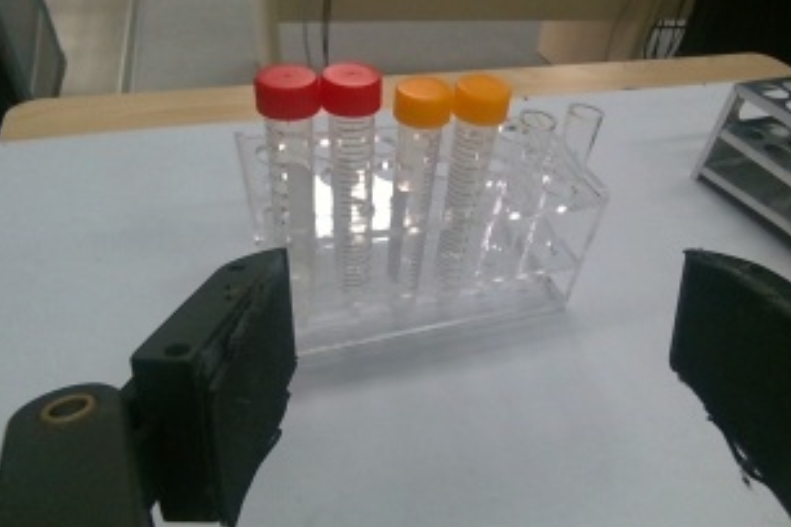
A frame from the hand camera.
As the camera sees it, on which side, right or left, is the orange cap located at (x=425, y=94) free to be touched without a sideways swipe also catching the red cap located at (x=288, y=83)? right
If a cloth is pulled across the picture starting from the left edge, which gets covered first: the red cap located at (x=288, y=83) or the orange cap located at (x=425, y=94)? the red cap
